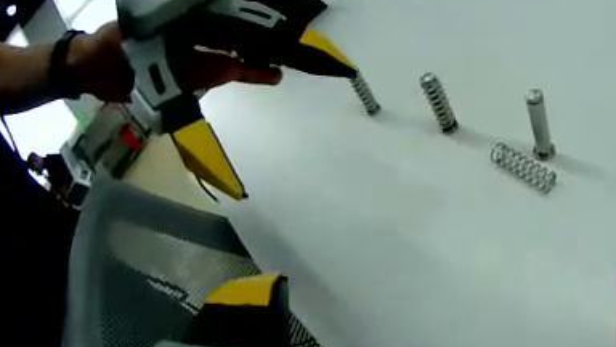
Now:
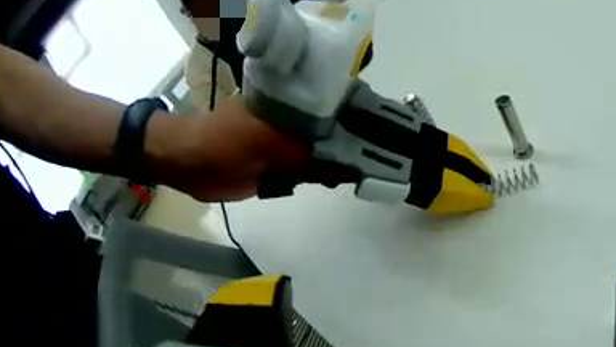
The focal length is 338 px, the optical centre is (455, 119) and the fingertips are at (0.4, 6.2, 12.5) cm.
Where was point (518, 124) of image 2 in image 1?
[545, 123]
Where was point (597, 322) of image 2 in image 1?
[600, 323]
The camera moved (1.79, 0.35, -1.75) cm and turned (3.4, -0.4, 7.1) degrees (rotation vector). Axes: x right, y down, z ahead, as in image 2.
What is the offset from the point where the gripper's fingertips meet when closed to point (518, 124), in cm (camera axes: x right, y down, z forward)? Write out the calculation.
Match in image 1: (545, 123)
Lens distortion: small
With the camera's turn undone = (545, 123) rotated by (-3.4, 0.4, -7.1) degrees = (549, 132)
Parallax in x = 549 - 518 = 31 px
Pixels from centre = 549 - 455 = 94 px
Depth = (focal length · move right - pixels from centre · move ahead) / parallax = (338 · 1.79 - 94 · (-1.75)) / 31 = (605.02 - (-164.5)) / 31 = 769.52 / 31 = 24.8 cm
Right of the camera = (x - centre x) · depth / focal length = (518 - 455) · 24.8 / 338 = 4.6 cm
Down from the camera = (y - centre y) · depth / focal length = (124 - 119) · 24.8 / 338 = 0.4 cm
From the fingertips = (right, down, depth) - fingertips = (4.6, 0.4, 24.8) - (0.4, 6.2, 12.5) = (4.2, -5.8, 12.3) cm
Between the fingers? no
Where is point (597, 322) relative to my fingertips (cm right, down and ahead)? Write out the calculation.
Match in image 1: (600, 323)
Lens distortion: too large to triangulate
Estimated depth ≈ 15.4 cm
Right of the camera ≈ 8.1 cm
Down from the camera ≈ 11.4 cm
From the fingertips = (right, down, depth) - fingertips = (8.1, 11.4, 15.4) - (0.4, 6.2, 12.5) = (7.7, 5.2, 2.9) cm
Between the fingers? no
